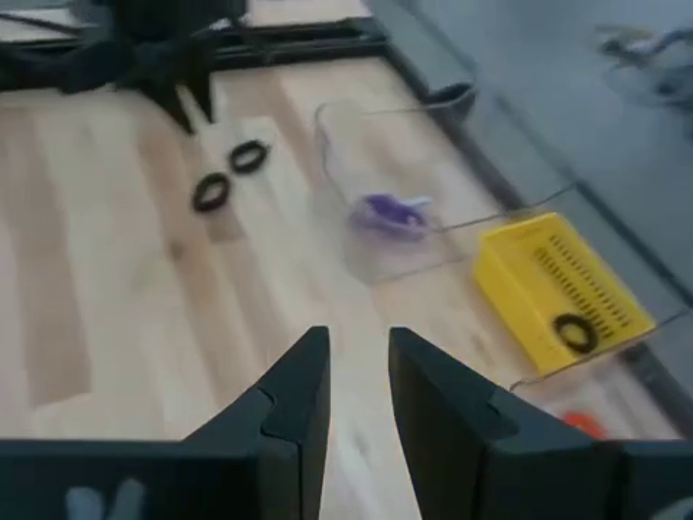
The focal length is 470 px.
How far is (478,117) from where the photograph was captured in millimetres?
669

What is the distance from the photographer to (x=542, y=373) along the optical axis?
0.461 m

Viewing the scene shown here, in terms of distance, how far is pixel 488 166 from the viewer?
2.018ft

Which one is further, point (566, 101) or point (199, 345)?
point (566, 101)

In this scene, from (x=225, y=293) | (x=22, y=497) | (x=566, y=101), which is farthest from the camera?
(x=566, y=101)

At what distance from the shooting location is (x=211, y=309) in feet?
1.393

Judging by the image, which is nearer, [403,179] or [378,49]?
[403,179]

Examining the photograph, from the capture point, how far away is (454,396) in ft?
0.237

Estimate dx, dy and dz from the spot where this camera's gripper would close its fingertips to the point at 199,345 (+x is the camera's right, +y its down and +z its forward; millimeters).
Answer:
(-132, 56, 293)

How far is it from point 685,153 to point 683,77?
2.691ft

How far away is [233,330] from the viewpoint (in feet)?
1.371

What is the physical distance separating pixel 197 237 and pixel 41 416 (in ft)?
0.683

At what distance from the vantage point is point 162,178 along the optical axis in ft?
1.652

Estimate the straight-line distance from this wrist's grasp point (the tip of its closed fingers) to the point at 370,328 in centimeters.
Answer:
34.5

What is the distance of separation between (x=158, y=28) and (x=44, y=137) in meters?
0.231

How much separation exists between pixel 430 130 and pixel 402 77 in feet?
0.392

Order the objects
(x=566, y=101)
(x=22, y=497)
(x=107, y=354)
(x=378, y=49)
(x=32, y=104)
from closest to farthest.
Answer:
(x=22, y=497) < (x=107, y=354) < (x=32, y=104) < (x=378, y=49) < (x=566, y=101)

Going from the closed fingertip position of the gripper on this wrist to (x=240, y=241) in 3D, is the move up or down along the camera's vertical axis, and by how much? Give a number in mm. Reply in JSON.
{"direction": "up", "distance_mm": 38}

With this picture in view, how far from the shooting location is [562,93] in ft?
8.391

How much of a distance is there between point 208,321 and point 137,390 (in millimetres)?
83

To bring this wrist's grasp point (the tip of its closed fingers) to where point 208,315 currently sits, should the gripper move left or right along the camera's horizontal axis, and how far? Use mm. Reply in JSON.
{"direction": "left", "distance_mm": 129}

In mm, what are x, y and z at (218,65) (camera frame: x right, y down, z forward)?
(-176, -267, 634)

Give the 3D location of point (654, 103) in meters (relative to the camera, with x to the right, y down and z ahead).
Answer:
(1.691, -0.863, 2.686)

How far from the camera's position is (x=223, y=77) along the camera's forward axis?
0.632 metres

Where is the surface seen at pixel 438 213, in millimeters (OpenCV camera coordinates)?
(107, -55, 565)

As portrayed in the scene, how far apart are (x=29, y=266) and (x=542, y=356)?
1.577 feet

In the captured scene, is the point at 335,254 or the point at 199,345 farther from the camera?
the point at 335,254
